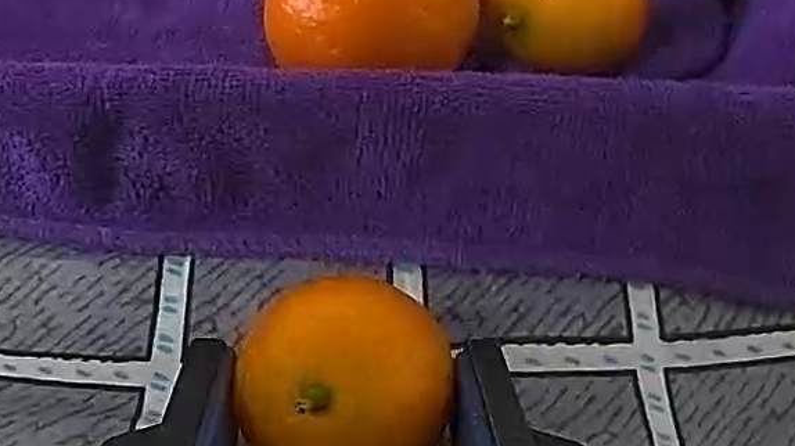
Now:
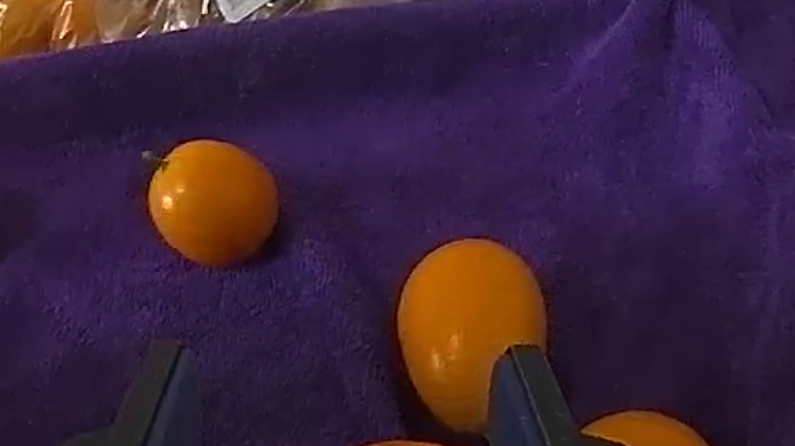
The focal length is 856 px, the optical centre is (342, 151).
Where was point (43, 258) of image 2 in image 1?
out of view
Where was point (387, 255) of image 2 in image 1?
out of view
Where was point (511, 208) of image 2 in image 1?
out of view
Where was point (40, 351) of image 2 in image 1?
out of view
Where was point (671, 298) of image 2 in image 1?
out of view
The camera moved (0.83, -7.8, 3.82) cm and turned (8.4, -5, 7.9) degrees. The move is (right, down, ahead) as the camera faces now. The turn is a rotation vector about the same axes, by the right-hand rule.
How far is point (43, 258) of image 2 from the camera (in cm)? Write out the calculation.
In image 1: out of view, so can't triangulate
Estimated depth ≈ 24.1 cm
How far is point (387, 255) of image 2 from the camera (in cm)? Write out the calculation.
In image 1: out of view, so can't triangulate
Estimated depth ≈ 21.5 cm
